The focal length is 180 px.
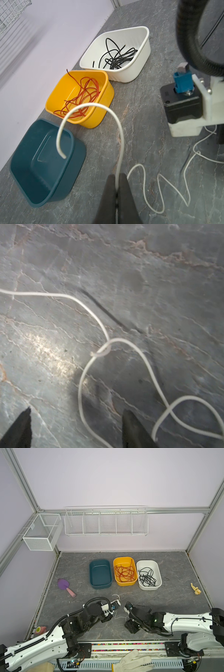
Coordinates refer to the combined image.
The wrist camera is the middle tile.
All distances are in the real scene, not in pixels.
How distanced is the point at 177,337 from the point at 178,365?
0.051 feet

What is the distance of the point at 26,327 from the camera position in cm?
13.0

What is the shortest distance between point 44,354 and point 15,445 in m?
0.068

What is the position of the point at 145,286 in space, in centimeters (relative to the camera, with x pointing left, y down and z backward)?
(-2.0, -3.0, -12.0)

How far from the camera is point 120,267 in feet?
0.397

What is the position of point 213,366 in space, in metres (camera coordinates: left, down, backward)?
(-0.056, 0.015, -0.120)

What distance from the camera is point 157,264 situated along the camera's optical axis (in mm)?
119

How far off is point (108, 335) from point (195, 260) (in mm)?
67

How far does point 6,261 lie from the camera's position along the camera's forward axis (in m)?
0.129

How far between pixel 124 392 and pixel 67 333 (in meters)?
0.053

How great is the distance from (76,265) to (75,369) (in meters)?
0.069

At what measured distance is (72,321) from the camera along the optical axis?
0.126 metres

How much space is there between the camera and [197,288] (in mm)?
118

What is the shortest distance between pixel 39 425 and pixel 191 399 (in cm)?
10.3

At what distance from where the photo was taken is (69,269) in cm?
12.4

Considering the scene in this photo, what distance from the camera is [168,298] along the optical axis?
119 mm

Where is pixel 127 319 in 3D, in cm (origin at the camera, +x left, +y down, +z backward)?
(-0.9, -1.1, -12.2)

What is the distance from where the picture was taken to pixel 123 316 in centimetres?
12.2
